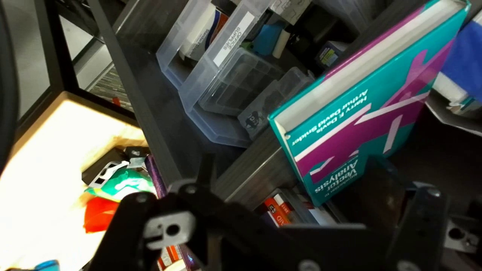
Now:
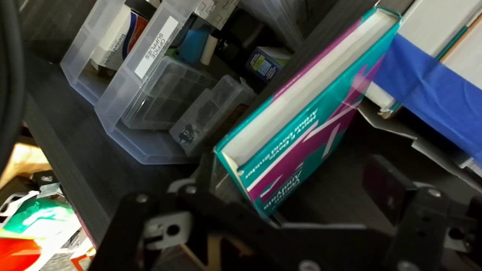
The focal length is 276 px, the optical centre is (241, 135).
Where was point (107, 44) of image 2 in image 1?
[193, 38]
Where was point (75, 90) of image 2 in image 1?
[165, 76]
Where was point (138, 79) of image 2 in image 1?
[215, 68]
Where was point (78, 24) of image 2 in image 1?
[173, 20]
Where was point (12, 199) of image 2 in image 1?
[109, 166]
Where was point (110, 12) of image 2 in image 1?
[199, 10]
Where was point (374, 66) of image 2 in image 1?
[439, 53]
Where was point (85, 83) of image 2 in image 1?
[173, 70]
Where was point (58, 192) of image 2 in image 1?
[143, 166]
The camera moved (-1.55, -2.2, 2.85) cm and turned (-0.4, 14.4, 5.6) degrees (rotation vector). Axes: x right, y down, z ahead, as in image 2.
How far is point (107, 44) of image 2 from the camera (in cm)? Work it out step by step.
In image 1: (193, 38)
Lens distortion: small
With the camera's turn undone = (193, 38) rotated by (0.4, -14.4, -5.6) degrees = (106, 37)
Shift in y = 37 - 44 = -7 px, too small to triangulate
Depth by eye ≈ 44.1 cm
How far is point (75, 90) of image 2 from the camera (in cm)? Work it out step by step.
In image 1: (165, 76)
Lens distortion: small
With the camera's turn undone = (165, 76) rotated by (0.4, -14.4, -5.6) degrees = (76, 79)
Shift in y = 79 - 90 = -11 px
Pixels from centre = 79 - 135 = -56 px
Depth = (focal length · move down - pixels from centre · move ahead) / shift = (276 · (-2.2) - (-56) · 2.85) / (-11) = (-607.2 - (-159.6)) / (-11) = -447.6 / (-11) = 40.7 cm
